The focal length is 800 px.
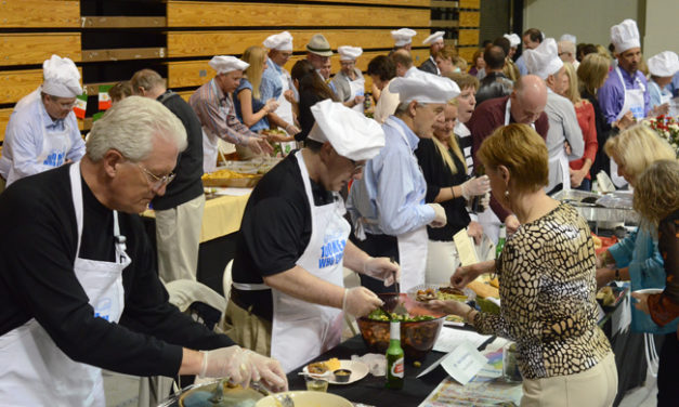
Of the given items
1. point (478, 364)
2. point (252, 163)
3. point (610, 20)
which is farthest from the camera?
point (610, 20)

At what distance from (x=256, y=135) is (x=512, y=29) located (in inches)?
458

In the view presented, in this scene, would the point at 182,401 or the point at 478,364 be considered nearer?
the point at 182,401

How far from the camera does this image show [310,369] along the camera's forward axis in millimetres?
2398

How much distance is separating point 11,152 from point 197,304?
2.26m

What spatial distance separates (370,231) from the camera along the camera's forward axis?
3.65 m

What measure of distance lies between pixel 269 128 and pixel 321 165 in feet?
14.8

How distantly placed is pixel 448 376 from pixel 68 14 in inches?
215

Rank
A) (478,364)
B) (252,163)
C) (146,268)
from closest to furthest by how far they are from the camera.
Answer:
(146,268)
(478,364)
(252,163)

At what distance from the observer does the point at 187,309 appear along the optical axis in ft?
10.2

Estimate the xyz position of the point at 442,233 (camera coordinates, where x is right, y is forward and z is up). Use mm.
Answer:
(501, 3898, -145)

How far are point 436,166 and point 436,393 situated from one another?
1614 mm

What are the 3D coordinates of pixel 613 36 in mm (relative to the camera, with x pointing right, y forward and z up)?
(2565, 7488, 1566)

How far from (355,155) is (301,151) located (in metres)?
0.24

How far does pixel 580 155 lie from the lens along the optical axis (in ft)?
17.9

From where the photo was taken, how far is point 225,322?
2.84 metres

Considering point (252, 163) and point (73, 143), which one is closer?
point (73, 143)

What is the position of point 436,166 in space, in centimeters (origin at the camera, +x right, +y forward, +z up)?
(46, 377, 18)

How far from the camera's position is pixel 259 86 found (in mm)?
6949

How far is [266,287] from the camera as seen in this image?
8.70 feet

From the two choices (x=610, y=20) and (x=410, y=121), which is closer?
(x=410, y=121)

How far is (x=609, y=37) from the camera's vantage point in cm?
1563

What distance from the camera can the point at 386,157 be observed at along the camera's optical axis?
3375 mm
